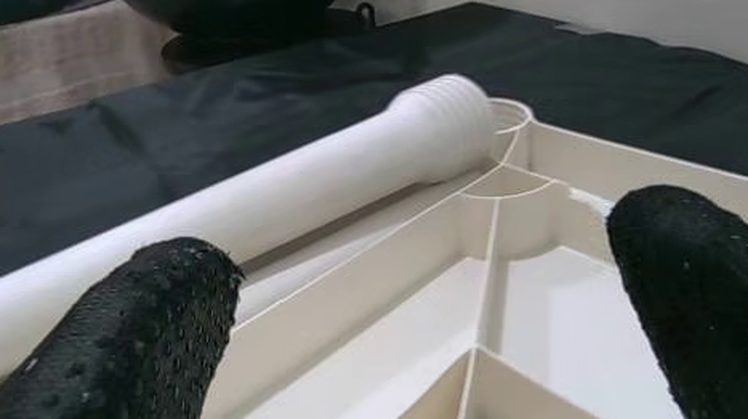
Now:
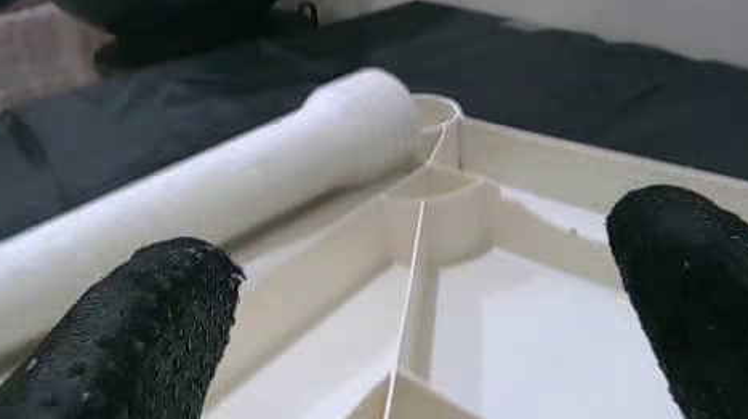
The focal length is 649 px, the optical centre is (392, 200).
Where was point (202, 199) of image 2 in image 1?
[299, 191]
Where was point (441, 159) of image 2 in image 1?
[513, 160]
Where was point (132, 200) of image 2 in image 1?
[238, 191]
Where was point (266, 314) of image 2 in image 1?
[356, 296]
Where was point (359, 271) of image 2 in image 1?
[437, 260]
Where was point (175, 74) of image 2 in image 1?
[244, 72]
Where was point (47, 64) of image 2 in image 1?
[112, 59]
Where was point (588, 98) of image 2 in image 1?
[645, 102]
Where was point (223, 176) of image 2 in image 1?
[317, 171]
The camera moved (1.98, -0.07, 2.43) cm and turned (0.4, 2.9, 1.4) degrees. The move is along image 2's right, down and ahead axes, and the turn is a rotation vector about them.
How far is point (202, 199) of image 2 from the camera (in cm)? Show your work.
Same point in image 1: (299, 191)
Lens distortion: small
With the camera's turn undone = (299, 191) rotated by (-0.4, -2.9, -1.4) degrees = (265, 198)
Parallax in x = 265 − 202 = 63 px
Pixels from centre = 265 − 392 = -127 px
Depth = (focal length × move right − pixels from centre × move ahead) / parallax = (649 × 1.98 − (-127) × 2.43) / 63 = (1285.02 − (-308.61)) / 63 = 1593.63 / 63 = 25.3 cm
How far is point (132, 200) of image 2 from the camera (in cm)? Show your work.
Same point in image 1: (238, 191)
Lens distortion: small
With the camera's turn undone = (238, 191) rotated by (-0.4, -2.9, -1.4) degrees = (203, 200)
Parallax in x = 203 − 132 = 71 px
Pixels from centre = 203 − 392 = -189 px
Depth = (focal length × move right − pixels from centre × move ahead) / parallax = (649 × 1.98 − (-189) × 2.43) / 71 = (1285.02 − (-459.27)) / 71 = 1744.29 / 71 = 24.6 cm
